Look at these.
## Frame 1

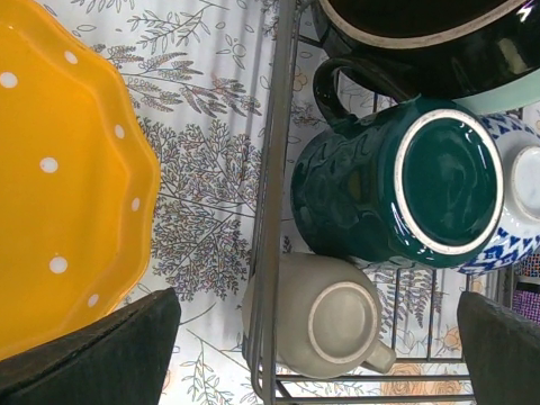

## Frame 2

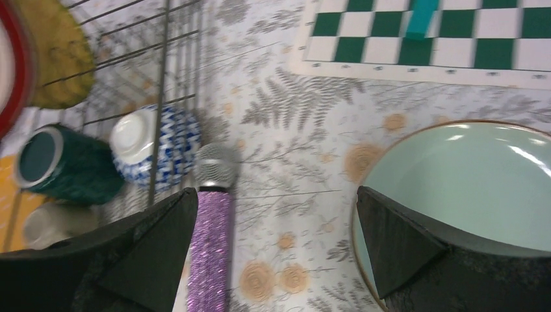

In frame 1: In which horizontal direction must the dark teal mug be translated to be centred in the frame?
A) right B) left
B
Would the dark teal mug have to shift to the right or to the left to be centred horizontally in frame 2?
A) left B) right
B
